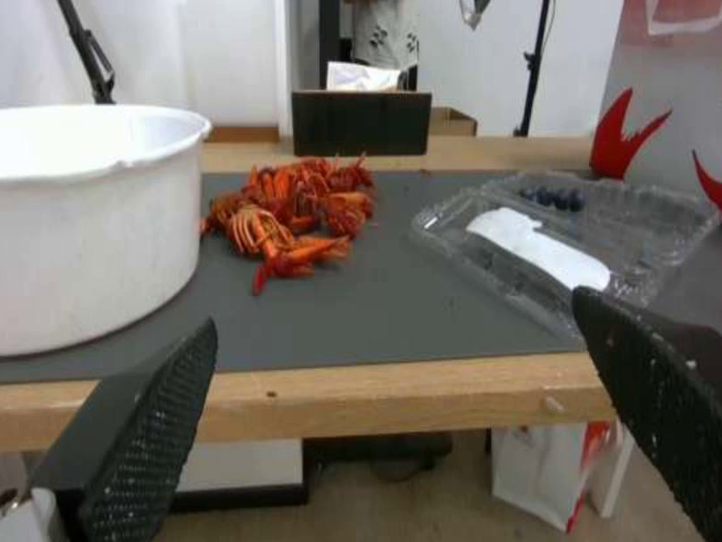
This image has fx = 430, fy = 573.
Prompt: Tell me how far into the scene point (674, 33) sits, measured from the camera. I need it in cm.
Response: It's about 51.3 cm away.

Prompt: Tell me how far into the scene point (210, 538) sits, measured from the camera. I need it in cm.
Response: It's about 106.6 cm away.

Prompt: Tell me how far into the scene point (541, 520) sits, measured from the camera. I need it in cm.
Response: It's about 113.8 cm away.

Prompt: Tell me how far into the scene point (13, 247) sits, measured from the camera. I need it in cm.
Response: It's about 23.0 cm away.

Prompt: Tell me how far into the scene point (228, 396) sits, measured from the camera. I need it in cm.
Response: It's about 24.5 cm away.

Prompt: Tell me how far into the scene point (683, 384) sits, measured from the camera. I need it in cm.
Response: It's about 7.8 cm away.

